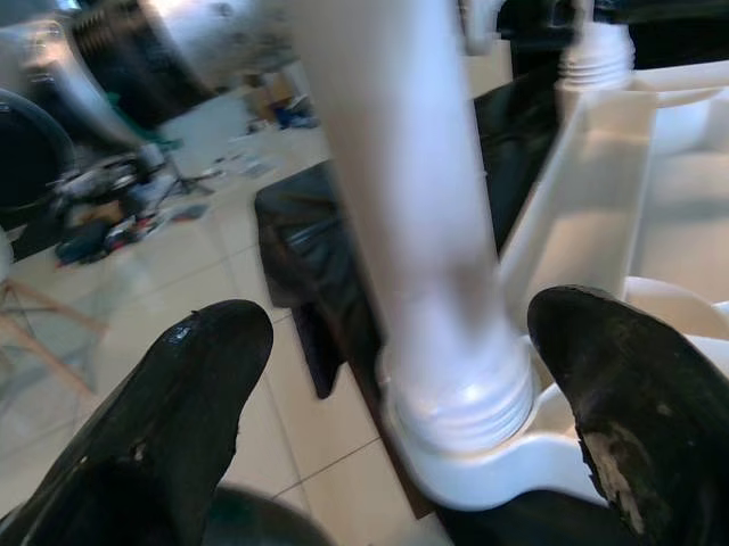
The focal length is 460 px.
What is the depth value of pixel (565, 372)? Measure in centimeters. Answer in JSON.
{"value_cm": 9}
From this vantage point, how far off is pixel (181, 89)? Measure in centimeters. Answer in JSON.
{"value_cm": 20}
Between pixel (181, 89) and pixel (206, 495), how far is it? Measure in centimeters. Answer in JSON.
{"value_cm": 18}
Could you tell me how far apart pixel (640, 370) and pixel (40, 71) really are? Measure in centimeters. Answer in JSON.
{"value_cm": 23}
How far is pixel (206, 495) from where the picture was taken? Measure in centimeters. Answer in JSON.
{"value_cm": 7}
Quick one: depth of pixel (40, 71)? Measure in centimeters. Answer in JSON.
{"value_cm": 18}
I'm trying to tell which is farther from the camera, pixel (132, 130) or pixel (688, 518). Answer in JSON.
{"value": "pixel (132, 130)"}
what is distance of pixel (640, 370) to the camera
Measure in centimeters. Answer in JSON.
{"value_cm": 7}
